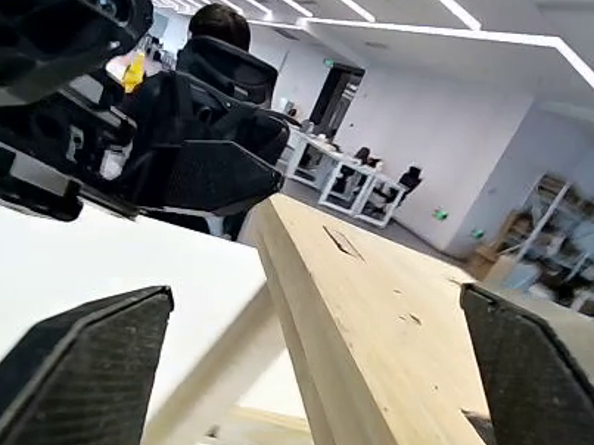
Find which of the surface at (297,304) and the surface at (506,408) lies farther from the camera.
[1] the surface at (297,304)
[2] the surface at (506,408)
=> 1
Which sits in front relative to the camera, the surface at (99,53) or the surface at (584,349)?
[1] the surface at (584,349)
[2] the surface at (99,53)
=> 1
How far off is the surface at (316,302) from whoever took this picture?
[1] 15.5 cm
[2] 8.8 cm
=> 1
